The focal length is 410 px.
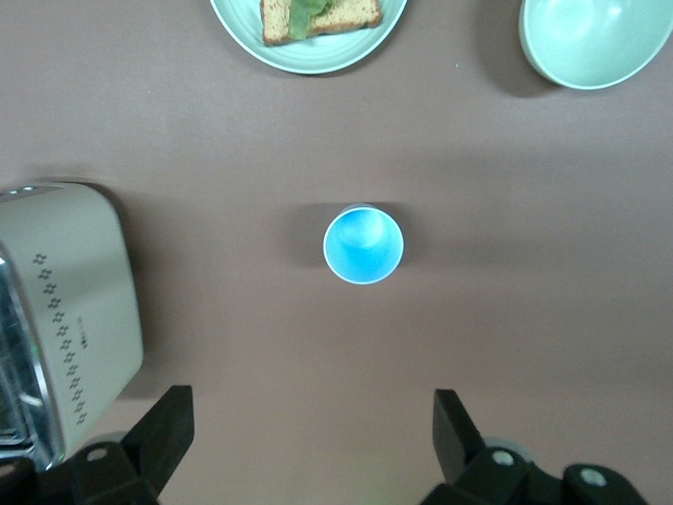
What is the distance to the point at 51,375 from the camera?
0.338 meters

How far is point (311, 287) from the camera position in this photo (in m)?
0.497

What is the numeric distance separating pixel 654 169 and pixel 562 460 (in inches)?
16.04

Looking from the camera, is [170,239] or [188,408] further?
[170,239]

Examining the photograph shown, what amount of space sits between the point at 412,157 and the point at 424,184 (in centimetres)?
3.3

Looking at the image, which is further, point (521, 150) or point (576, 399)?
point (576, 399)

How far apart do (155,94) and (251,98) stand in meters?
0.103

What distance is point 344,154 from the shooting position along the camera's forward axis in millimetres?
449

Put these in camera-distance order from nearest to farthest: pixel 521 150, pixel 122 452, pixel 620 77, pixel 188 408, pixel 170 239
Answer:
pixel 122 452
pixel 188 408
pixel 620 77
pixel 521 150
pixel 170 239

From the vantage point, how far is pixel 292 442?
1.857 ft

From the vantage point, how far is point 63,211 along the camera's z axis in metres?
0.379

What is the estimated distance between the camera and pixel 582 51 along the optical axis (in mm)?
402

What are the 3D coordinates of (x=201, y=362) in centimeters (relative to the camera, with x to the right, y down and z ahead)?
(-18.0, 13.7, 52.8)

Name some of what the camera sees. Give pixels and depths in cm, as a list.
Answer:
- pale green bowl (594, 47): 40.0 cm
- upright light-blue plastic tumbler (363, 245): 47.8 cm
- toaster (63, 317): 35.4 cm
- plate (307, 54): 41.0 cm

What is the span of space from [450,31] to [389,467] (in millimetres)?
558

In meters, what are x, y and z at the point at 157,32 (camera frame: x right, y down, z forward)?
(-0.186, -0.229, 0.412)

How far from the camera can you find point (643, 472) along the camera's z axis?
22.88 inches

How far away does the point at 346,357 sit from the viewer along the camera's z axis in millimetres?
525
